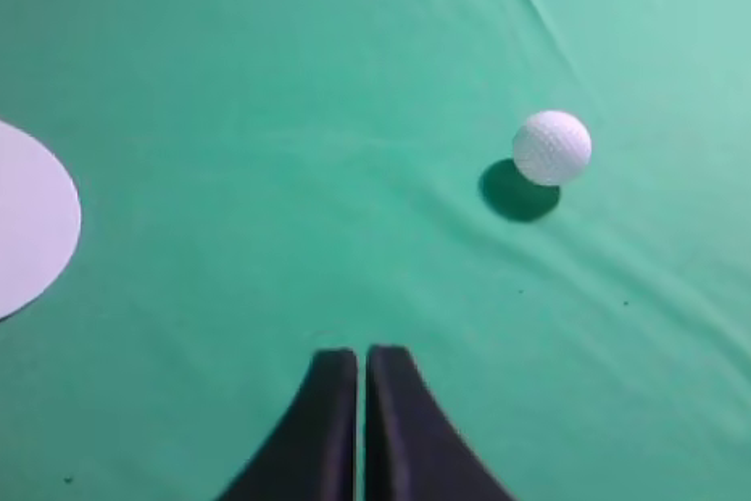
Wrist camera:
If this photo were flipped vertically, would the ball appear on the left or right side of the gripper?
=> Right.
In a horizontally flipped, selfie-style version of this photo, is the ball on the left or right?
=> Left.
